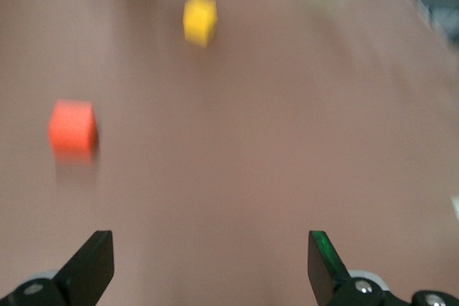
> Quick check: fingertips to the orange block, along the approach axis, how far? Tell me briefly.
Roughly 290 mm ahead of the tips.
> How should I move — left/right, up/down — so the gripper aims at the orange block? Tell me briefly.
Shift it 209 mm left and 19 mm up.
